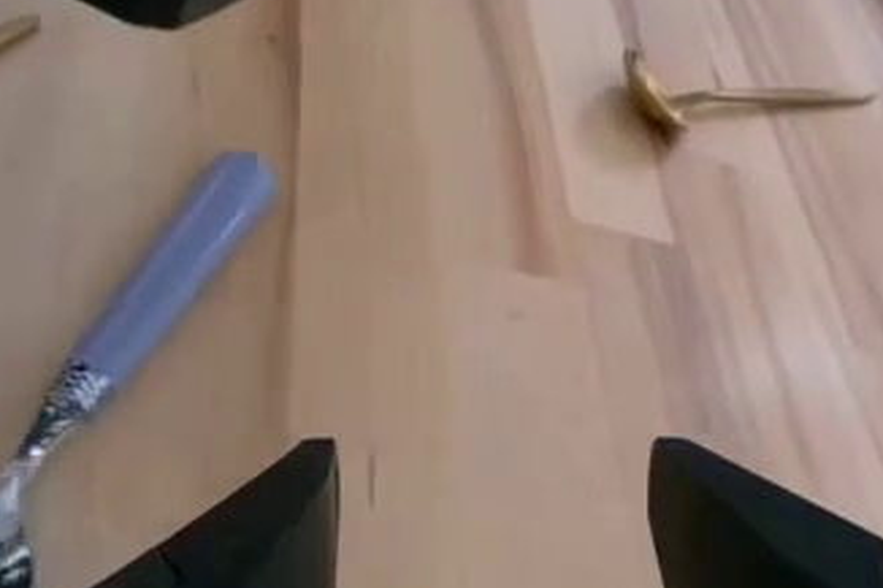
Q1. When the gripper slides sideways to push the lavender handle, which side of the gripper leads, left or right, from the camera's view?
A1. left

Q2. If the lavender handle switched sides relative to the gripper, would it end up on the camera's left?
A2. no

